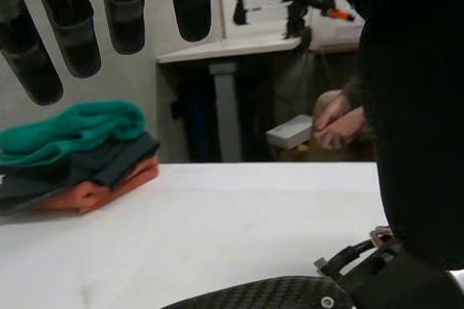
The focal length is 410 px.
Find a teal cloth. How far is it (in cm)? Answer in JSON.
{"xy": [34, 145], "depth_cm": 60.4}
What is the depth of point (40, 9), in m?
1.061
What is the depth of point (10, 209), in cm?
60.5
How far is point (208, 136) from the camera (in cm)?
201.8
